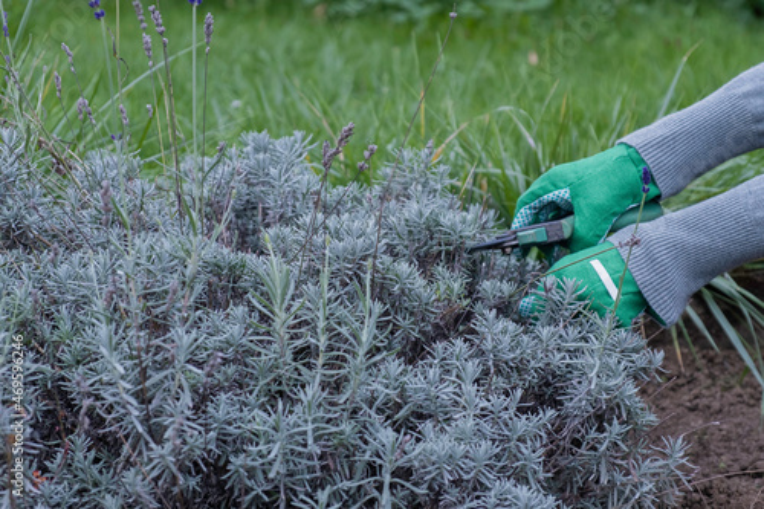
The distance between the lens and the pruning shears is 98.3 centimetres.
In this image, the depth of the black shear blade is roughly 94.3 centimetres.
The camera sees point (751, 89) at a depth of 102.4 centimetres.
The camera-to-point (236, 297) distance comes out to 89.8 centimetres.
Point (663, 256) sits 94.8 centimetres from the camera.
